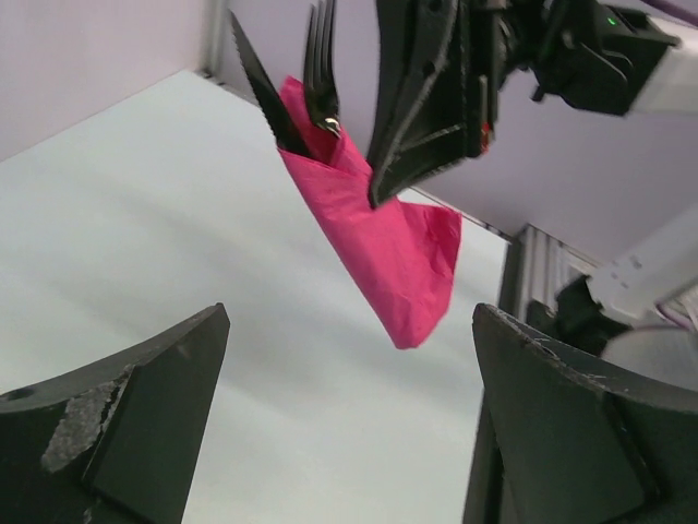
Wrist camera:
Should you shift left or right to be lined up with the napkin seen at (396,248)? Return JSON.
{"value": "right"}
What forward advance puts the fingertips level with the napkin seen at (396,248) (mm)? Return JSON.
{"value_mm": 96}
